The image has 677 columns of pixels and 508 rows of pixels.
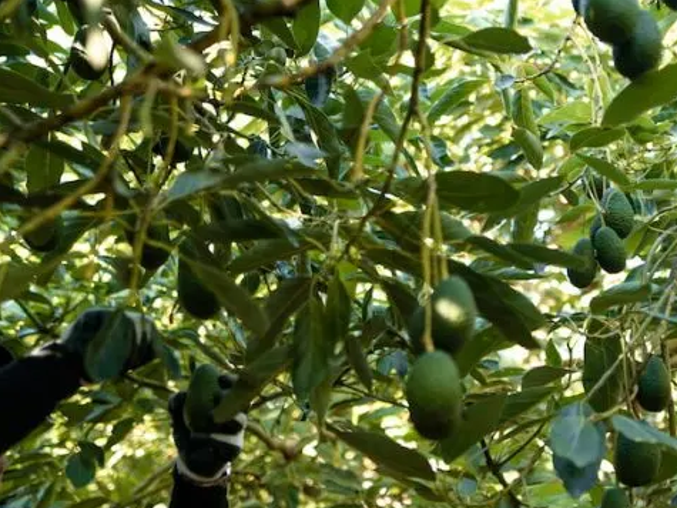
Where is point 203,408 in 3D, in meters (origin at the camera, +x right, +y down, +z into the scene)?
(-0.15, 0.17, 1.46)

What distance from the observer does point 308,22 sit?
165 cm

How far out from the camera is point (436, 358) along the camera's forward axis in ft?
2.95

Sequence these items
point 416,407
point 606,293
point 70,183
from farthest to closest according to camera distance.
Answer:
point 606,293 > point 70,183 > point 416,407

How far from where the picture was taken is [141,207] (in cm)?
100

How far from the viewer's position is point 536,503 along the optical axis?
2361 millimetres

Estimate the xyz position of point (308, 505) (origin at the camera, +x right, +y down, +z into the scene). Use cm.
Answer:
(-10, 87, 456)

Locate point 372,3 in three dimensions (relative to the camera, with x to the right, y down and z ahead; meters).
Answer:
(0.06, -0.42, 2.21)

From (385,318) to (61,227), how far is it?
1.44 feet

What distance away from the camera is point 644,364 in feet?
4.77

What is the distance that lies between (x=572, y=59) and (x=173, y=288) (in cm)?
118

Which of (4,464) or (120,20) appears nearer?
(120,20)

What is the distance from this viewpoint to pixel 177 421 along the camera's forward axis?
6.77 ft

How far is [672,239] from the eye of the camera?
1.90m

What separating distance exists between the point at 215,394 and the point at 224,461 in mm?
857

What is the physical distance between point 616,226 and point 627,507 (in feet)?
1.87

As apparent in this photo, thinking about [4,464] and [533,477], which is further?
[533,477]

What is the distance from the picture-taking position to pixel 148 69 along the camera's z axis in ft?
2.73

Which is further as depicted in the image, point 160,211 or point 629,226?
point 629,226

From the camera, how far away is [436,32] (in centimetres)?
208

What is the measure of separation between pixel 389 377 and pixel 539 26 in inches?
59.0

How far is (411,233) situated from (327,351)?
0.42 ft

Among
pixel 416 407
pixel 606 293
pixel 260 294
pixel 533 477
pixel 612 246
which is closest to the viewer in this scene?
pixel 416 407
